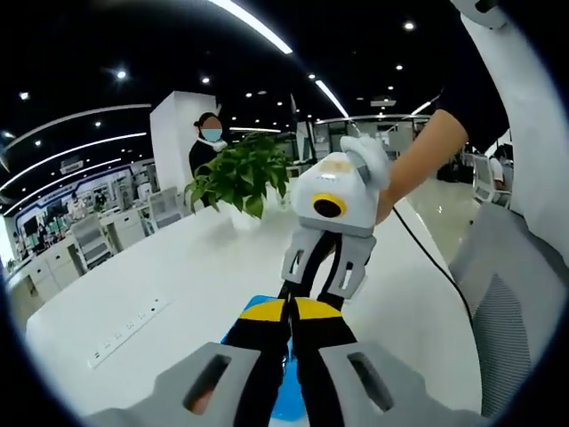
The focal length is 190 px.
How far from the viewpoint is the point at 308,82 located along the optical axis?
11.655ft

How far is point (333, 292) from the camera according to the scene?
150 mm

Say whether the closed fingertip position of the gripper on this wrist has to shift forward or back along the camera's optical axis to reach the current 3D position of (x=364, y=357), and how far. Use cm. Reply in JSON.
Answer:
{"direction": "back", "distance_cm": 6.9}

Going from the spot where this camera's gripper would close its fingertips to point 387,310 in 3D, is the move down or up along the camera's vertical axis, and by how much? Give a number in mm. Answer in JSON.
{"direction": "down", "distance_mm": 97}

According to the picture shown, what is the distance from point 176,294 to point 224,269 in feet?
0.461

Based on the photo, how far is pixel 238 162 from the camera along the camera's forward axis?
22.60 inches

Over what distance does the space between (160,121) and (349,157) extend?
3901 mm

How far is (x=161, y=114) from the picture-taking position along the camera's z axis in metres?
2.563

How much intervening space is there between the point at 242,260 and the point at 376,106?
6.253m

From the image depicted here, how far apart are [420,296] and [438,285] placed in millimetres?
53

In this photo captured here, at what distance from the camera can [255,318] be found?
0.082 meters

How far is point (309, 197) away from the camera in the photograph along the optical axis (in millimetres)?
148

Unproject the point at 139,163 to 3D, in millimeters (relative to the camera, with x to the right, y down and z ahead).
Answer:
(-4441, -1512, 4135)

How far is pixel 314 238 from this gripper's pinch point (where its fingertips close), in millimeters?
81

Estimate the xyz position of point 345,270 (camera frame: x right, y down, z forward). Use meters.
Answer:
(0.051, 0.051, 0.158)

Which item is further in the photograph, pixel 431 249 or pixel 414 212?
pixel 414 212

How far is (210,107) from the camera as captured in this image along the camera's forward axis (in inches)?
121.44

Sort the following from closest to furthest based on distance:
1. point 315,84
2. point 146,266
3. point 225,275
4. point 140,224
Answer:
point 225,275
point 146,266
point 140,224
point 315,84

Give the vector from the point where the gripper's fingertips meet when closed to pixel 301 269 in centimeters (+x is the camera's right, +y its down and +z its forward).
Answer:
(0.9, -0.5, 5.7)

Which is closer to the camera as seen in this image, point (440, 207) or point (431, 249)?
point (431, 249)

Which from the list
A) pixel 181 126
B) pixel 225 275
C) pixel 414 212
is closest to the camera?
pixel 225 275

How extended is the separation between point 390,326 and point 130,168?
20.600 feet

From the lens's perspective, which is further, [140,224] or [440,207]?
[440,207]

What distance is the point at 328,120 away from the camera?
5.259m

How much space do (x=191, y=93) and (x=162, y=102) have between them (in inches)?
24.04

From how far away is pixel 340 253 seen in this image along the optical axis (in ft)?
0.559

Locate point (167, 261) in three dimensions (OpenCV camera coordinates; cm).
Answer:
(-39.4, 15.7, 50.8)
